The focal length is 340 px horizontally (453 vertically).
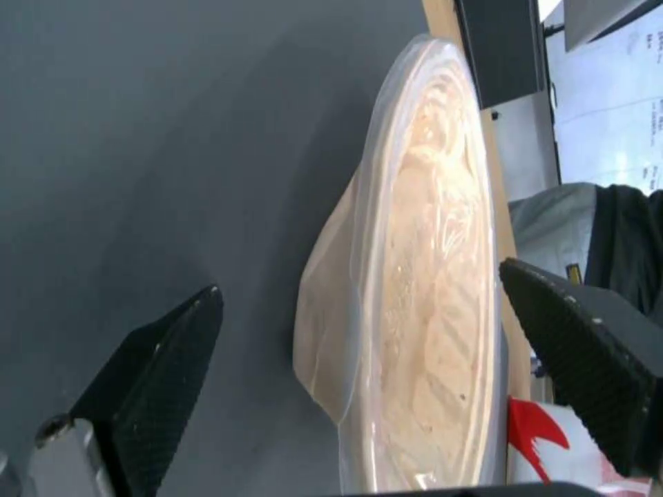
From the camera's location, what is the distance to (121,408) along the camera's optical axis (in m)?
0.068

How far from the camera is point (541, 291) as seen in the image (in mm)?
98

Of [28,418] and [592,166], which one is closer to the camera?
[28,418]

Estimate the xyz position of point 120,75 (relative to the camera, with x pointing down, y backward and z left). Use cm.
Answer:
(-3.8, -9.6, 6.1)

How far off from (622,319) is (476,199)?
0.455 ft

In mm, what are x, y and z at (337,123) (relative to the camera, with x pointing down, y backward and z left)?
(-53, -189, -4)

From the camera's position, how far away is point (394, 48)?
0.857ft

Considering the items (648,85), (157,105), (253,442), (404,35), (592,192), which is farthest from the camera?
(648,85)

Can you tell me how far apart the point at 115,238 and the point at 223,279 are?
3.7cm

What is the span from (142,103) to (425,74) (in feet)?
0.349

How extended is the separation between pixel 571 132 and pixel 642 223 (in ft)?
4.768

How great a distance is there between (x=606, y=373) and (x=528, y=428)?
0.583 metres

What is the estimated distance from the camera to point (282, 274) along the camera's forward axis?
5.77 inches

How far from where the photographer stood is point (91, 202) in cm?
8.8

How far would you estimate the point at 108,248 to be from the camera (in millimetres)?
91

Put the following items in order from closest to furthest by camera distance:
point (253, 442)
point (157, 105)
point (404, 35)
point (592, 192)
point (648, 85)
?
point (157, 105), point (253, 442), point (404, 35), point (592, 192), point (648, 85)

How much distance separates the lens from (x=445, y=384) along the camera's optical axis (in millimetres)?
182

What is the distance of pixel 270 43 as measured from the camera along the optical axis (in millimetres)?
147

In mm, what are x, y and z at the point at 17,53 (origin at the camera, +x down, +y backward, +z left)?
(-34, -77, 73)

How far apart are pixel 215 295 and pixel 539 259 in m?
1.041

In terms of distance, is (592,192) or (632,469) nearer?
(632,469)

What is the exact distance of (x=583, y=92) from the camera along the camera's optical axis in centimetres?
193.4

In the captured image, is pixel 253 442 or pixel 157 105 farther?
pixel 253 442
